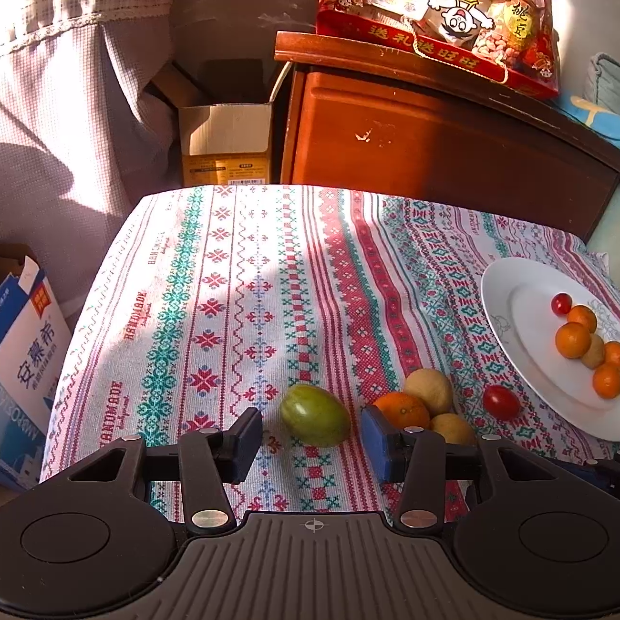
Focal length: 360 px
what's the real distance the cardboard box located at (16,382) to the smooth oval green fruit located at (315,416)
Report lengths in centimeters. 38.0 cm
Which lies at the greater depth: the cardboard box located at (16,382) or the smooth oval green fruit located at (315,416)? the cardboard box
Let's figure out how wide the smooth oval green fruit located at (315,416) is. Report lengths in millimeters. 37 mm
